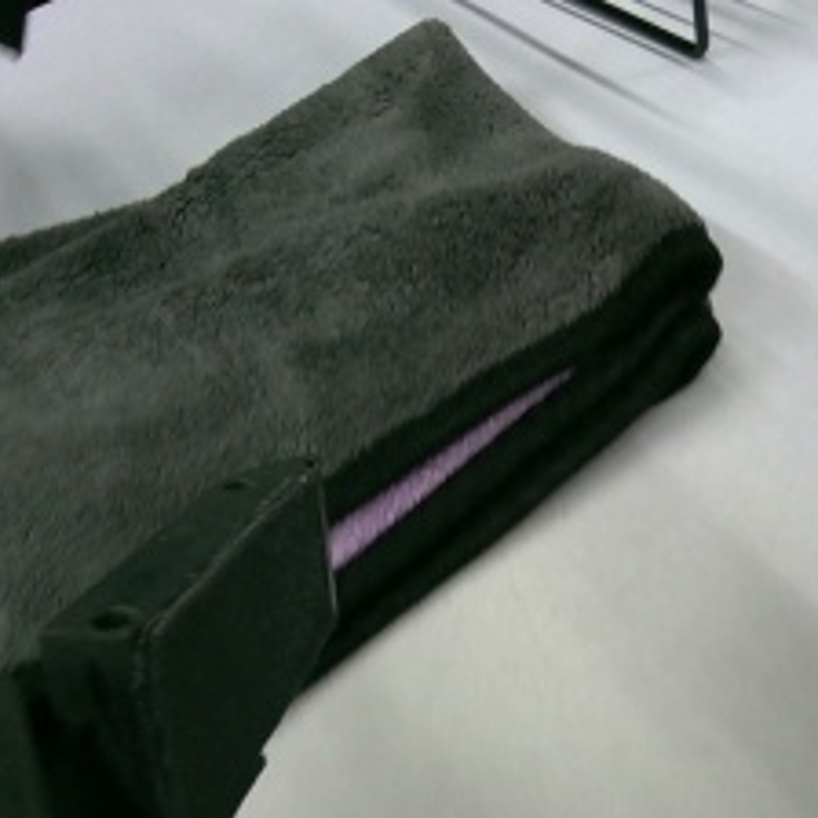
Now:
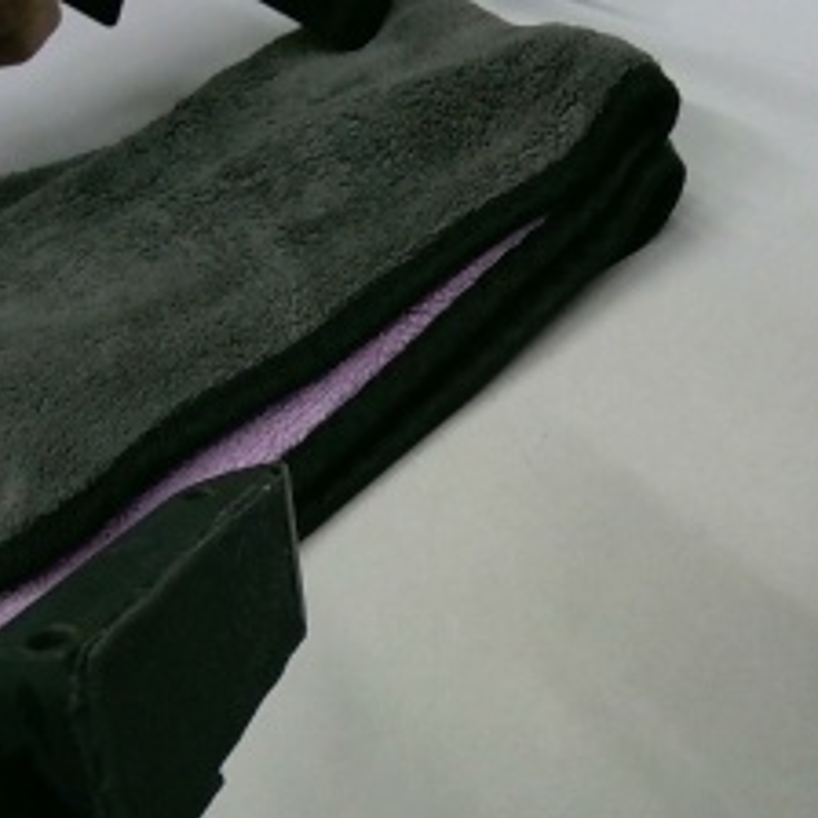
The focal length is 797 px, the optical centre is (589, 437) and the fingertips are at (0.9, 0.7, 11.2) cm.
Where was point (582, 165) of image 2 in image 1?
[614, 320]
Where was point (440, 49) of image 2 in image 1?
[472, 155]
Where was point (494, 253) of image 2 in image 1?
[516, 408]
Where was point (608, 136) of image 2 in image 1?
[643, 293]
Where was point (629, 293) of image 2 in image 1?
[652, 456]
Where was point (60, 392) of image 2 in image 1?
[50, 521]
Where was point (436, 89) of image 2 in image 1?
[465, 214]
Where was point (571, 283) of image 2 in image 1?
[593, 441]
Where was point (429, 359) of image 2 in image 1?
[440, 517]
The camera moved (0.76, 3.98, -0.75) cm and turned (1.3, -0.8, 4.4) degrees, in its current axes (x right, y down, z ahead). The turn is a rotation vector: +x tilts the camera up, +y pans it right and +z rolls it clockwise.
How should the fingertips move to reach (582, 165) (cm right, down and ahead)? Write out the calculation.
Match in image 1: (614, 320)
Lens distortion: small
Corrected for the turn = (614, 320) rotated by (-1.3, 0.8, -4.4) degrees = (617, 336)
Parallax in y = 336 - 165 = 171 px
Pixels from centre = 336 - 437 = -101 px
Depth = (focal length * move down - pixels from centre * move ahead) / parallax = (797 * 3.98 - (-101) * (-0.75)) / 171 = (3172.06 - 75.75) / 171 = 3096.31 / 171 = 18.1 cm
Right of the camera = (x - centre x) * depth / focal length = (582 - 589) * 18.1 / 797 = -0.2 cm
Down from the camera = (y - centre y) * depth / focal length = (165 - 437) * 18.1 / 797 = -6.2 cm
From the fingertips = (right, down, depth) - fingertips = (-0.2, -6.2, 18.1) - (0.9, 0.7, 11.2) = (-1.1, -6.9, 6.9) cm
Between the fingers? no
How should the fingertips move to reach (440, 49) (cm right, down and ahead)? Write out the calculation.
Match in image 1: (472, 155)
Lens distortion: small
Corrected for the turn = (472, 155) rotated by (-1.3, 0.8, -4.4) degrees = (464, 185)
Parallax in y = 185 - 49 = 136 px
Pixels from centre = 185 - 437 = -252 px
Depth = (focal length * move down - pixels from centre * move ahead) / parallax = (797 * 3.98 - (-252) * (-0.75)) / 136 = (3172.06 - 189) / 136 = 2983.06 / 136 = 21.9 cm
Right of the camera: about -4.2 cm
Down from the camera: about -10.8 cm
From the fingertips = (right, down, depth) - fingertips = (-4.2, -10.8, 21.9) - (0.9, 0.7, 11.2) = (-5.1, -11.5, 10.7) cm
Between the fingers? no
